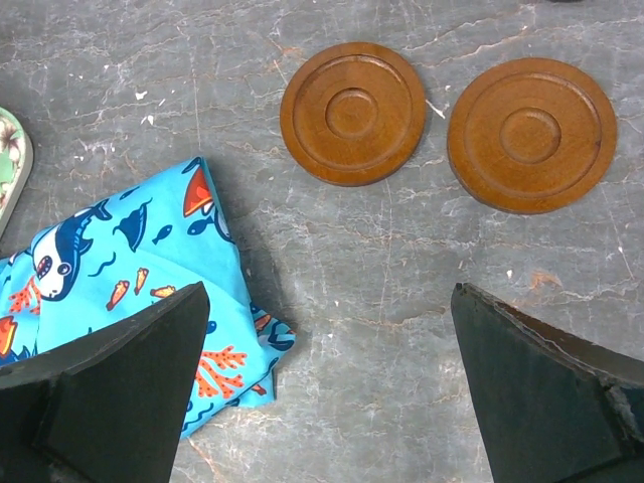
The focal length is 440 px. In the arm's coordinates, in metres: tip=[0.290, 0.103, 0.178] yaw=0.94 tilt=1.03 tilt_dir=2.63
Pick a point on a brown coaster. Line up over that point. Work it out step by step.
Brown coaster: pixel (531, 131)
Spot straight below the gripper: (375, 295)
Offset right in the image ≈ 0.111 m
Offset up in the image ≈ 0.112 m
Image right, in the arm's axes = (cos(yaw), sin(yaw)) = (cos(0.94), sin(0.94)) = (0.590, 0.808)
Image up, in the arm's axes = (-sin(yaw), cos(yaw)) = (-0.808, 0.590)
Move = offset right * image right + offset up * image up = 0.111 * (0.590, 0.808) + 0.112 * (-0.808, 0.590) = (-0.025, 0.156) m
Target = tip + move = (0.290, 0.103) + (-0.025, 0.156) = (0.265, 0.259) m
Distance to move = sqrt((-0.025)^2 + 0.156^2) = 0.158 m
Already lined up (within 0.02 m)? 0.158 >= 0.02, so no
